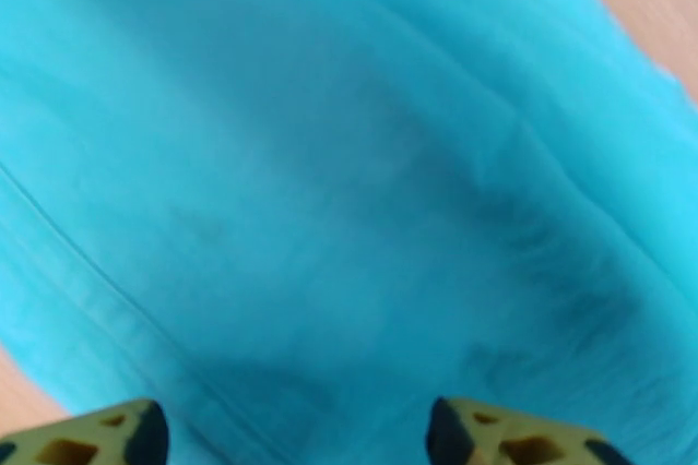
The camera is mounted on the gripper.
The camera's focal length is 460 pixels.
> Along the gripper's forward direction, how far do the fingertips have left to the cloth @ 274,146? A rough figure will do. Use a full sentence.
The gripper's remaining advance to be level with the cloth @ 274,146 is 5 cm.
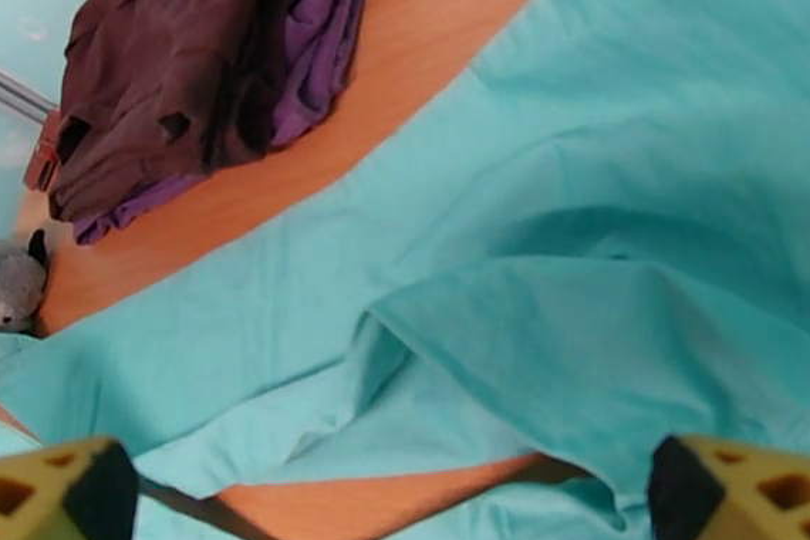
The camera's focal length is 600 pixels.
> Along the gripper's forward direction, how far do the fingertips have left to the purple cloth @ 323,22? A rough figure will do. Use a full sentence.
The gripper's remaining advance to be level with the purple cloth @ 323,22 is 30 cm.
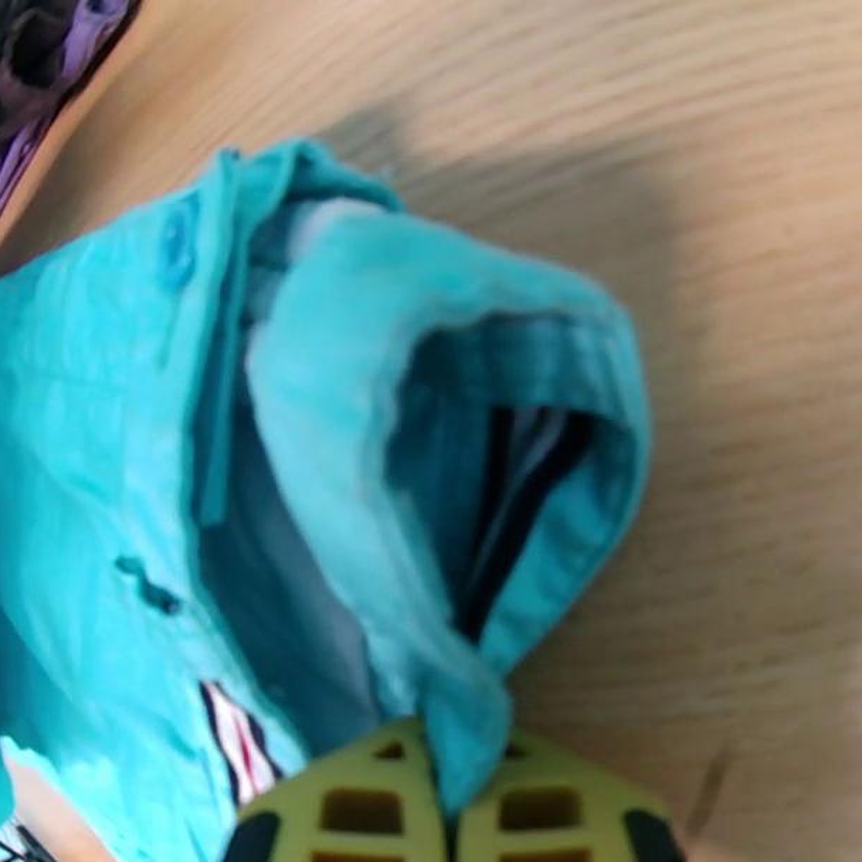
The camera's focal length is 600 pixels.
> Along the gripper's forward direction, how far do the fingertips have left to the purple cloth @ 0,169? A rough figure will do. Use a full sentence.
The gripper's remaining advance to be level with the purple cloth @ 0,169 is 20 cm.
